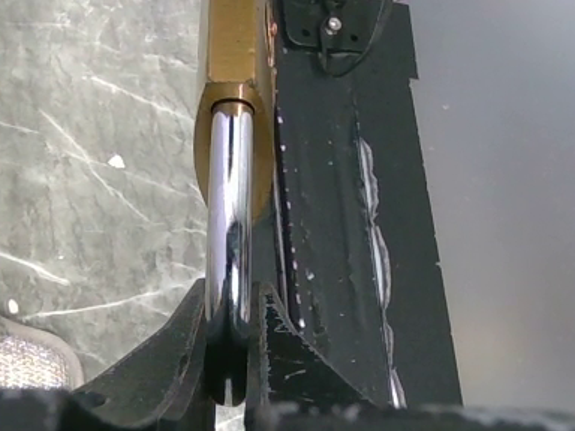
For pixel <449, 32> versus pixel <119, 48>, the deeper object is pixel <449, 32>.
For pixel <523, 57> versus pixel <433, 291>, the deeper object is pixel <523, 57>.
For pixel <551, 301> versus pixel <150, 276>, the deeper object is pixel <551, 301>.
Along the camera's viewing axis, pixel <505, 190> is 47.6 centimetres out.
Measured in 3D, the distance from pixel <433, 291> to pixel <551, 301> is 11.1 centimetres.
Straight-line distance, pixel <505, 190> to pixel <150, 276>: 29.0 centimetres.
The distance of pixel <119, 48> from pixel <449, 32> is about 27.3 centimetres.
